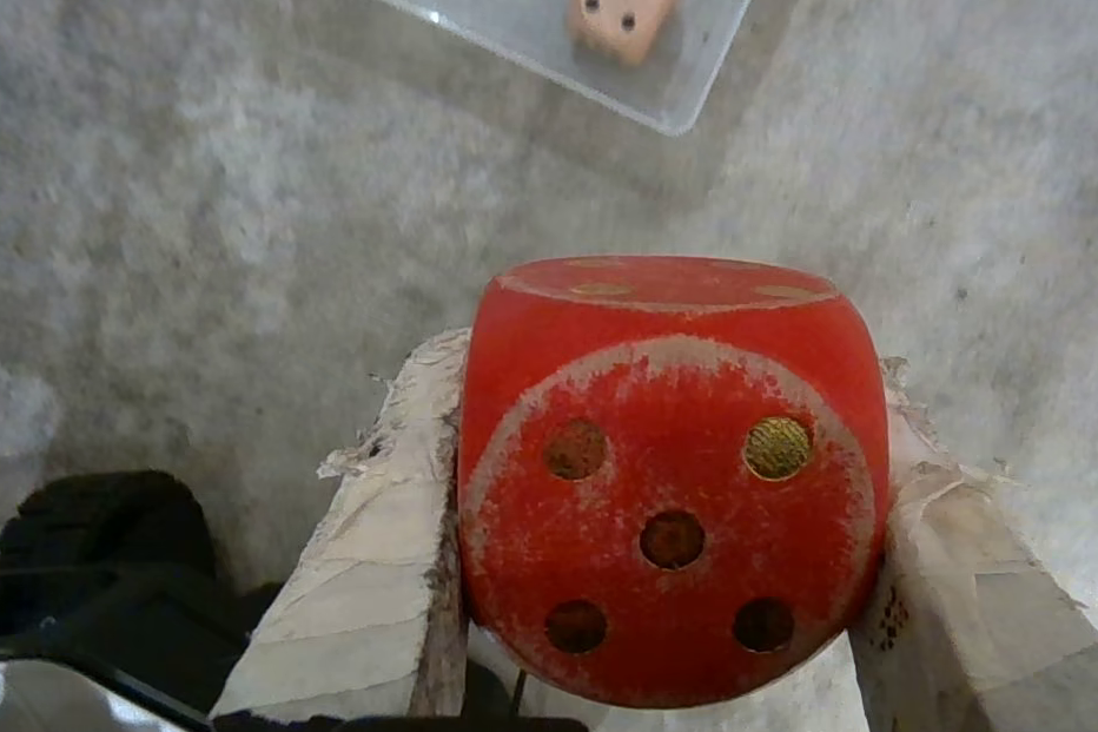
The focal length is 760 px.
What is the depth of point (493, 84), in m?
0.45
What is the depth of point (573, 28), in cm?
40.1
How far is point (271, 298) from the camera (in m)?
0.49
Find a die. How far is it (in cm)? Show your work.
Location: (614, 19)
Edge pixels: (567, 20), (665, 20)
Span in the image = 665 − 567 = 98 px
Actual span ≈ 5.1 cm
Distance from the camera = focal length × actual span ÷ span in the image = 760 × 5.1 ÷ 98 = 39.6 cm
